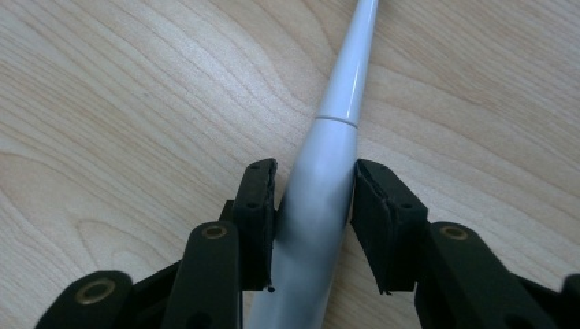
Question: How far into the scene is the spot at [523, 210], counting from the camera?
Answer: 11.2 cm

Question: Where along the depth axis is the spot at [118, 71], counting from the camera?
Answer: 12.7 cm

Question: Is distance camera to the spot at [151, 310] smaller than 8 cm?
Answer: yes

